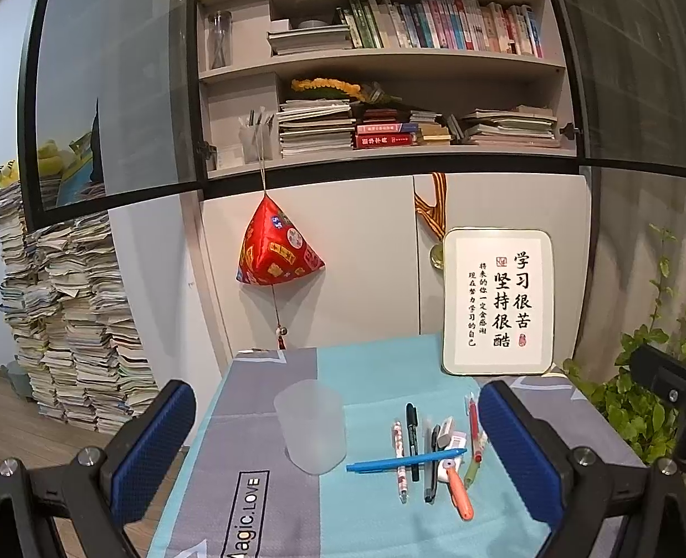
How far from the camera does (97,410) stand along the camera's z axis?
102.3cm

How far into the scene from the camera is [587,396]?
61.5 cm

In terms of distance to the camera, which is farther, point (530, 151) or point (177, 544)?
point (530, 151)

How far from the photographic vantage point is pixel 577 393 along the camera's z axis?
0.407 m

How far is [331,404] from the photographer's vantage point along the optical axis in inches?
14.22

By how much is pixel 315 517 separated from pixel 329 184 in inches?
25.89

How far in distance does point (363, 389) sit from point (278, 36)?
800 millimetres

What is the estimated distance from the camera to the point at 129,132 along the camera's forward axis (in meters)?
0.636

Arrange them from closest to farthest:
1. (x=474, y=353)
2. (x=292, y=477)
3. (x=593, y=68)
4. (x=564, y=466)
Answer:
(x=564, y=466), (x=292, y=477), (x=474, y=353), (x=593, y=68)

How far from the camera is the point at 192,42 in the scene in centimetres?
63.8

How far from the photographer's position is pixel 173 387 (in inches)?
3.71

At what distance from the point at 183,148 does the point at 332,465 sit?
71.8 cm

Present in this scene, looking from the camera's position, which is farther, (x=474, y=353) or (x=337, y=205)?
(x=337, y=205)

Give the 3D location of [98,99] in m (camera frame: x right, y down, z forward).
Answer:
(-0.612, -0.455, 0.599)

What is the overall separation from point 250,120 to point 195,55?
0.237 meters

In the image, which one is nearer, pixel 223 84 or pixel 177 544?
pixel 177 544

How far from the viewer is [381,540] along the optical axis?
0.258 meters

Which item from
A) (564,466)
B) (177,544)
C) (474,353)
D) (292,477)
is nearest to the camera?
(564,466)

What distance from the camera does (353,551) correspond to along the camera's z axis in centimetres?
24.8

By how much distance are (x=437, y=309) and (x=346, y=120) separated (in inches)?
20.82

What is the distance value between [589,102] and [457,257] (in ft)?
2.262

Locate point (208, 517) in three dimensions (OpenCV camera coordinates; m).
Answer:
(-0.149, 0.263, 0.286)

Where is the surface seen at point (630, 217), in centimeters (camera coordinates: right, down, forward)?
(79.0, -17.5, 67.2)
